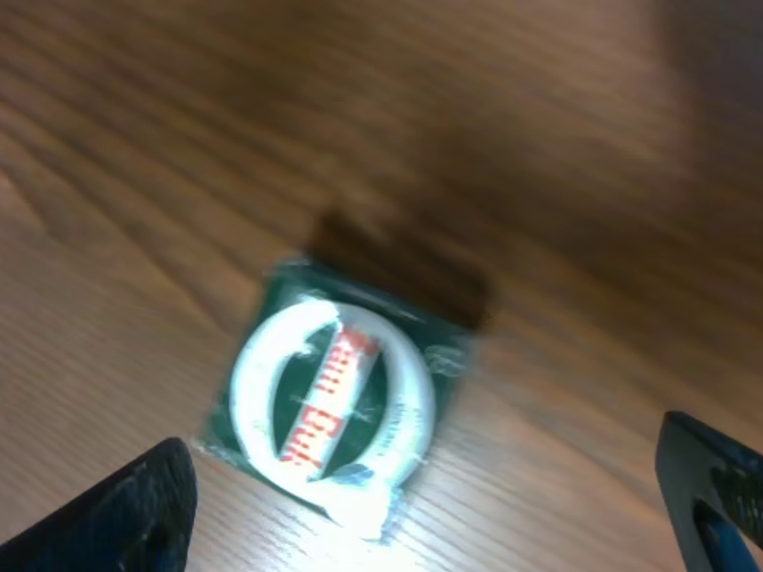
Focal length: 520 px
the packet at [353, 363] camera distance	6 in
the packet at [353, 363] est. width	2 in
